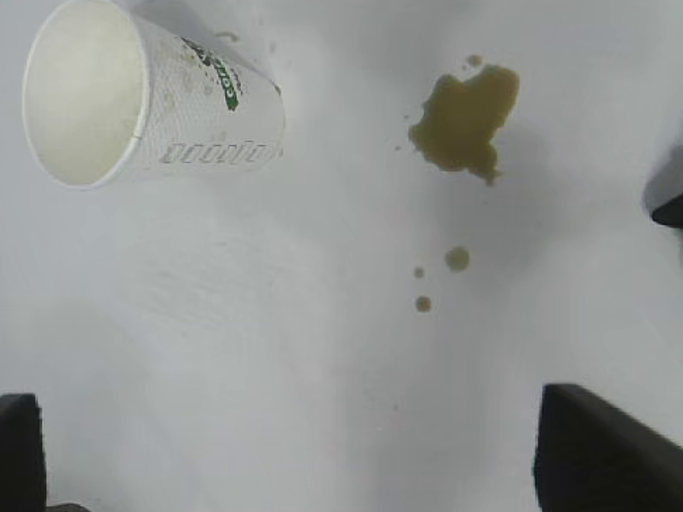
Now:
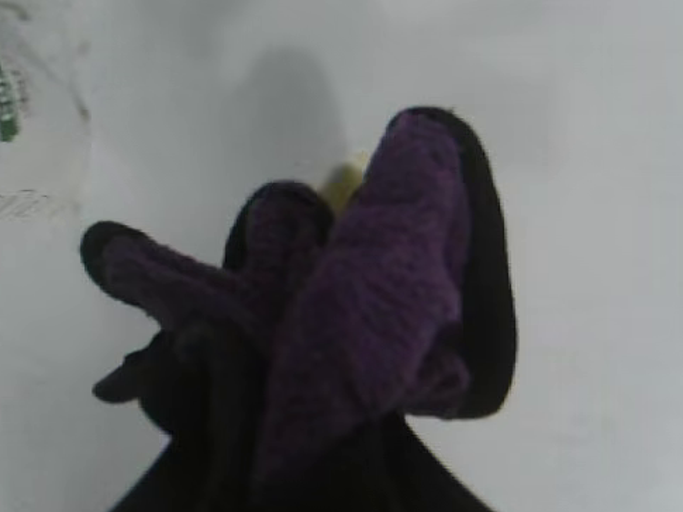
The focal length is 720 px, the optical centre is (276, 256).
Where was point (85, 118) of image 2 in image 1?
[278, 92]
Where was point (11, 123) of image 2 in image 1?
[233, 98]
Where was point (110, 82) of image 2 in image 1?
[291, 65]
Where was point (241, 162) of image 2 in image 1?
[379, 96]
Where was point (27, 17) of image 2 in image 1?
[236, 38]
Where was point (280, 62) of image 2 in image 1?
[394, 23]
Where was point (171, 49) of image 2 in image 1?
[324, 34]
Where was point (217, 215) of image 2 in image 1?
[369, 135]
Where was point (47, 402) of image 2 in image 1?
[284, 279]
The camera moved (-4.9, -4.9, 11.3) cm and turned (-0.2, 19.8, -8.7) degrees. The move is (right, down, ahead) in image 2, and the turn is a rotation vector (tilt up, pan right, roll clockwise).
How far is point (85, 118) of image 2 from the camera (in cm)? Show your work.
Same point in image 1: (278, 92)
Lens distortion: small
With the camera's turn undone = (278, 92) rotated by (0.2, -19.8, 8.7) degrees = (47, 63)
Shift in y = 63 - 118 = -55 px
Pixels from centre = 63 - 256 = -193 px
Depth = (focal length × move down - pixels from centre × move ahead) / shift = (720 × (-4.9) - (-193) × 11.3) / (-55) = (-3528 - (-2180.9)) / (-55) = -1347.1 / (-55) = 24.5 cm
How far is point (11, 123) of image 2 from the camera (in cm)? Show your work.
Same point in image 1: (233, 98)
Lens distortion: small
With the camera's turn undone = (233, 98) rotated by (0.2, -19.8, 8.7) degrees = (-4, 58)
Shift in y = 58 - 123 = -65 px
Pixels from centre = 58 - 256 = -198 px
Depth = (focal length × move down - pixels from centre × move ahead) / shift = (720 × (-4.9) - (-198) × 11.3) / (-65) = (-3528 - (-2237.4)) / (-65) = -1290.6 / (-65) = 19.9 cm
